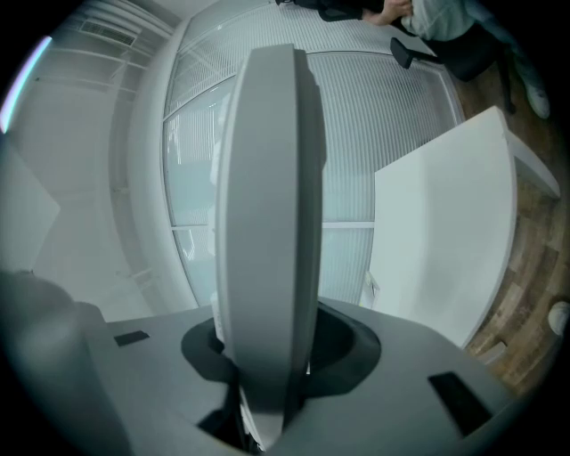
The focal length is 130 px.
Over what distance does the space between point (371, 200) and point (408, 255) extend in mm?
352

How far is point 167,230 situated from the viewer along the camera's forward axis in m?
0.996

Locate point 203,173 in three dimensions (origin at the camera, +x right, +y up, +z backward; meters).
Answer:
(-0.543, 0.358, -0.775)

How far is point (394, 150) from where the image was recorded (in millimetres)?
500

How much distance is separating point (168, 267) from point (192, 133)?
1.306 m

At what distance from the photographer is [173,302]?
4.304 feet

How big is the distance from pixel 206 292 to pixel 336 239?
3.824 feet

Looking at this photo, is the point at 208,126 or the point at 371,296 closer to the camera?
the point at 371,296

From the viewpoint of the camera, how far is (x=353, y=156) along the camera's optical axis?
0.565 meters

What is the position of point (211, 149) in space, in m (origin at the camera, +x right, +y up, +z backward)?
(-0.471, 0.497, -0.723)

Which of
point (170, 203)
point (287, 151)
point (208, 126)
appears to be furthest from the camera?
point (170, 203)

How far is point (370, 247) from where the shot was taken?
64.1 cm

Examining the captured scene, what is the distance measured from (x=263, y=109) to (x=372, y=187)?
700 millimetres

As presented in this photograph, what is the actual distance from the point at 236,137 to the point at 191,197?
1.045m

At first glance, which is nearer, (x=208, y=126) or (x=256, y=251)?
(x=256, y=251)

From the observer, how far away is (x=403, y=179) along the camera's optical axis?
1.117ft

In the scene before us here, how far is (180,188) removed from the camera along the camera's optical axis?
85.5 cm

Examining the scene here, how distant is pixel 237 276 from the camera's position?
4.6cm

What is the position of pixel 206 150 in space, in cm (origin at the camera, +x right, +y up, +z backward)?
(-51.7, 49.7, -73.3)

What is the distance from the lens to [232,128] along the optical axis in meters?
0.045

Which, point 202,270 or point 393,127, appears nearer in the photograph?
point 393,127

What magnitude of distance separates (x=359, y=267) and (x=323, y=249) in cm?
22.9

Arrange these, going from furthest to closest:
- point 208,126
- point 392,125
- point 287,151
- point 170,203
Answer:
point 170,203
point 208,126
point 392,125
point 287,151
